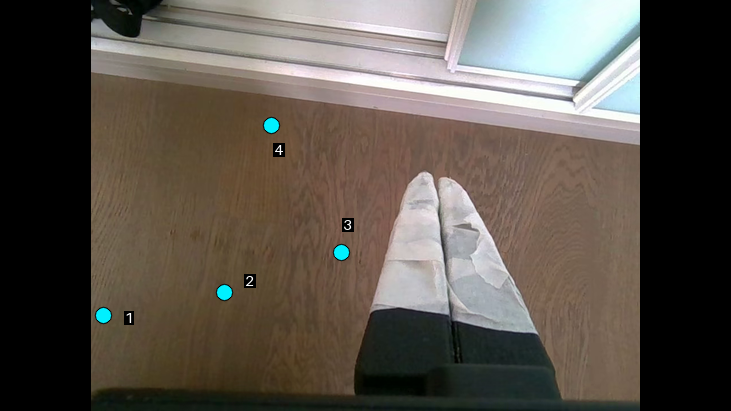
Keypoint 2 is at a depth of 0.62 metres.
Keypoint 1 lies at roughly 0.63 metres from the camera.
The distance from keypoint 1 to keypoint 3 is 0.39 metres.
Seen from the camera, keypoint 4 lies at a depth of 0.65 metres.
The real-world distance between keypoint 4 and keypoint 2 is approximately 0.29 metres.
